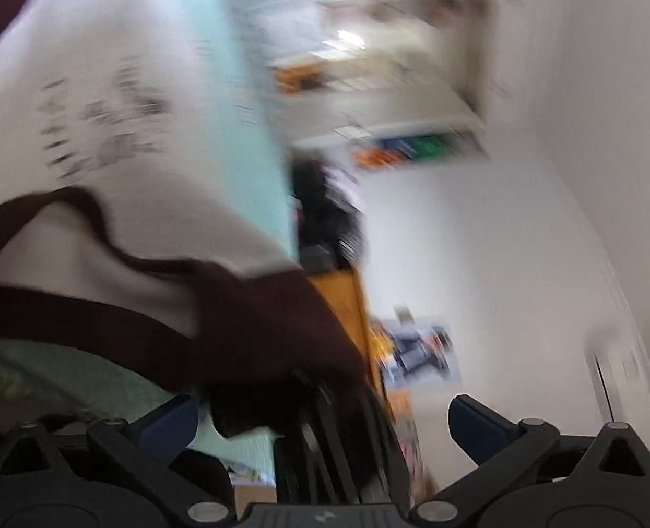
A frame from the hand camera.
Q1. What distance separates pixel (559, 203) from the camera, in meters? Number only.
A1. 2.701

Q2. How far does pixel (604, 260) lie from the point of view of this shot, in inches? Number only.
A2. 93.4

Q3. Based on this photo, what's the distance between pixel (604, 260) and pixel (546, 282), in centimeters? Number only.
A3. 58.6

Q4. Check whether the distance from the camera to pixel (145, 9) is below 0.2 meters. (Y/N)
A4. N

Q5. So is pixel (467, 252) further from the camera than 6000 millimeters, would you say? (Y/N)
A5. N

